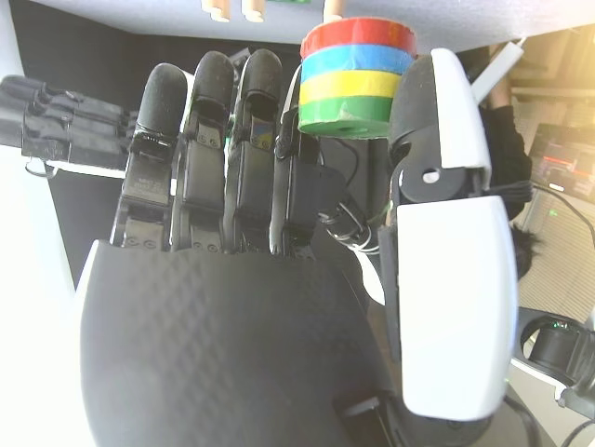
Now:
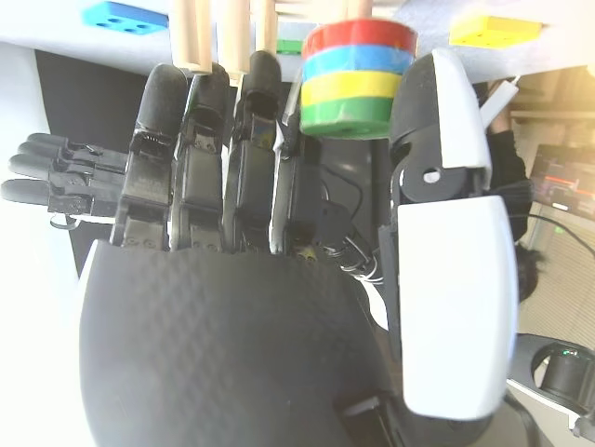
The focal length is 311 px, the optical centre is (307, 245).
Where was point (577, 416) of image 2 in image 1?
[564, 387]
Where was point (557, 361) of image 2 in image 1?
[547, 334]
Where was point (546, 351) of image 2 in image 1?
[536, 324]
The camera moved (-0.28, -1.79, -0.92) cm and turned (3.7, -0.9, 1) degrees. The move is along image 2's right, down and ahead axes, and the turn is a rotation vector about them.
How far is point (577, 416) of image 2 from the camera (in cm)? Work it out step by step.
Match in image 1: (564, 387)
Lens distortion: too large to triangulate
Estimated depth: about 45.1 cm
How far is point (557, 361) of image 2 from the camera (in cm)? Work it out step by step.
Match in image 1: (547, 334)
Lens distortion: too large to triangulate
Estimated depth: about 47.1 cm
